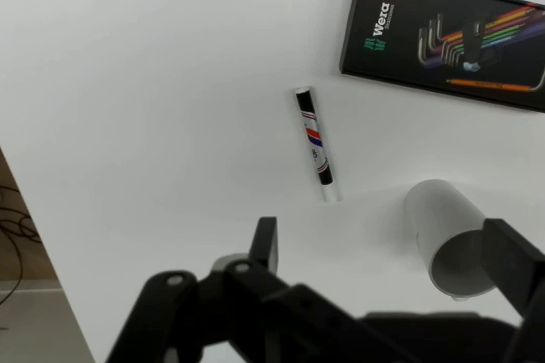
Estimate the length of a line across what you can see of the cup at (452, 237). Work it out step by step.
Real size ≈ 14.5 cm
Edge pixels: (432, 179), (472, 296)
Size in the image = √((472 - 432)² + (296 - 179)²) = 124 px
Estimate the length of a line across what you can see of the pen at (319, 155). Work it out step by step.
Real size ≈ 14.6 cm
Edge pixels: (301, 87), (332, 201)
Size in the image = √((332 - 301)² + (201 - 87)²) = 118 px
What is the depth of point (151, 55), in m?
0.41
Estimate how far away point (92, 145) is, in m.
0.45
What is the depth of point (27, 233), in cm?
139.2
